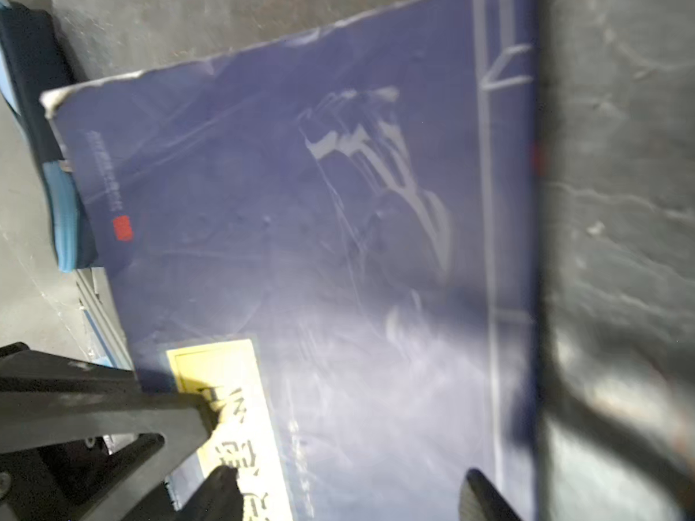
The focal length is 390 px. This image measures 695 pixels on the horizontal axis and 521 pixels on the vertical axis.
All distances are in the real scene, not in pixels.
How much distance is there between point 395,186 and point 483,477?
0.220 ft

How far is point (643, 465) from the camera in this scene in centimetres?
8.7

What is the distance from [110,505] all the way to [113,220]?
0.298ft

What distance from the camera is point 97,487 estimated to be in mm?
137

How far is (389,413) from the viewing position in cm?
11.8

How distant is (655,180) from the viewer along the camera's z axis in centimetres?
7.4

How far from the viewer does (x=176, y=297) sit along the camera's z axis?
127 mm

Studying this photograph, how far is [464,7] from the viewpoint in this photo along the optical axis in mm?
85

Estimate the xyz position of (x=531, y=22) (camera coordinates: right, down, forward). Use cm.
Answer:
(3.8, -4.7, 8.1)

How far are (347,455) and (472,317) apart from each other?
6.2 cm

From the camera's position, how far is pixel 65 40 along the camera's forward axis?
0.317 meters

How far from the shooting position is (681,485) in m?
0.082

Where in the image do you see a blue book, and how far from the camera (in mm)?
[358, 218], 107 mm

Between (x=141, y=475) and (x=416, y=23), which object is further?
(x=141, y=475)

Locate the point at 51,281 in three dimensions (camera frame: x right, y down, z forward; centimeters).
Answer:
(-38.9, 2.6, 51.3)

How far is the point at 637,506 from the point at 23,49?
0.449m

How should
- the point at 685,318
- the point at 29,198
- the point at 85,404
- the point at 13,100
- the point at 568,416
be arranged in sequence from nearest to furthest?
the point at 685,318, the point at 568,416, the point at 85,404, the point at 13,100, the point at 29,198

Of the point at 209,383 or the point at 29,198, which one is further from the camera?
the point at 29,198
